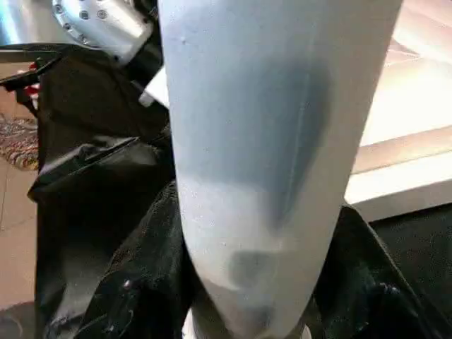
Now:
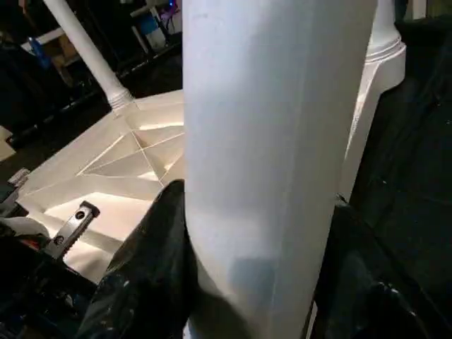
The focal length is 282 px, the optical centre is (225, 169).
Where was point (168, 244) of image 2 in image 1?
on the gripper
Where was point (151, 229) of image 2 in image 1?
on the gripper
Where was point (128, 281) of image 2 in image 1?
on the gripper
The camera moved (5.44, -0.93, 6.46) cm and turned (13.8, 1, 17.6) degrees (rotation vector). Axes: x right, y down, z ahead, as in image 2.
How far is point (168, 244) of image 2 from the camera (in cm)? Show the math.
Match in image 1: it moves with the camera, so can't triangulate
Depth ≈ 6.3 cm
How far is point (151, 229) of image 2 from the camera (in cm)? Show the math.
Match in image 1: it moves with the camera, so can't triangulate
Depth ≈ 6.6 cm
